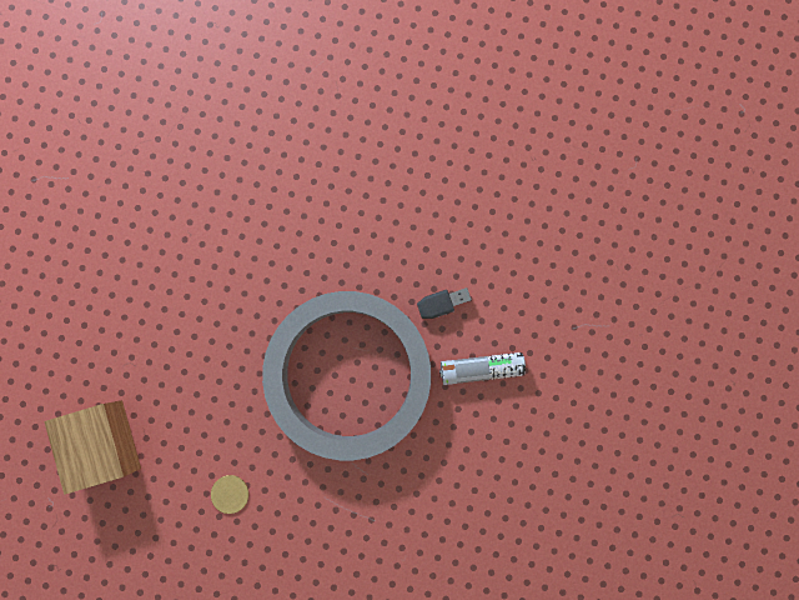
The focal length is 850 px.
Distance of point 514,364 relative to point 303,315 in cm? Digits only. 12.9
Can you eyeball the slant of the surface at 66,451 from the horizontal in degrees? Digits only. 0
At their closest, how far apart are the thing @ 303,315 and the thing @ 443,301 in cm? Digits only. 0.7
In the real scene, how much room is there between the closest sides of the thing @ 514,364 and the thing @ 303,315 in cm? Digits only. 0.6
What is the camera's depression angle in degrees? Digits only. 87
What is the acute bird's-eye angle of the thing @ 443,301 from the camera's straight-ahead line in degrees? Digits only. 67
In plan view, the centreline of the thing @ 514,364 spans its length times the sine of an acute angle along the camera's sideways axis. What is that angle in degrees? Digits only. 80
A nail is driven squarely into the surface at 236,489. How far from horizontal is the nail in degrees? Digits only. 90
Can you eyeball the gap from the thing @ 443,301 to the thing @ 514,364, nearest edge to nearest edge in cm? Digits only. 2.7
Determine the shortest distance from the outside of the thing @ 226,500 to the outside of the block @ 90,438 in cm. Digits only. 4.5
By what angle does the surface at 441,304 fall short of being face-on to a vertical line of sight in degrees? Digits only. 1
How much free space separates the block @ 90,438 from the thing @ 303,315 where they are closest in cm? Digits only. 8.8
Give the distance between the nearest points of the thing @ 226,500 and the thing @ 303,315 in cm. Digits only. 4.2
